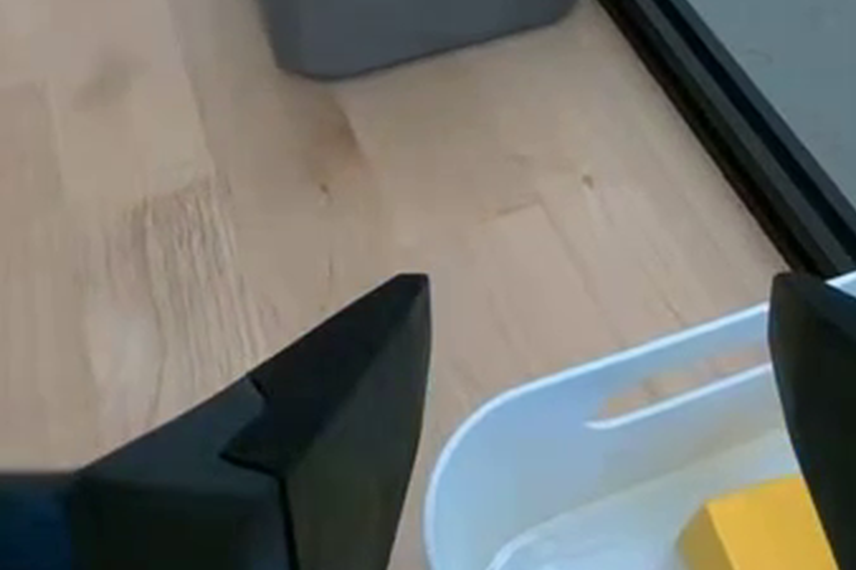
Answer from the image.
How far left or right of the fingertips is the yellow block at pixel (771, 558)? right 44 mm
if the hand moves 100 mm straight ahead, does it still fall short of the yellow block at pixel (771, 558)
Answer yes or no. no
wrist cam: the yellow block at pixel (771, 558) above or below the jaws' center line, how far down 87 mm
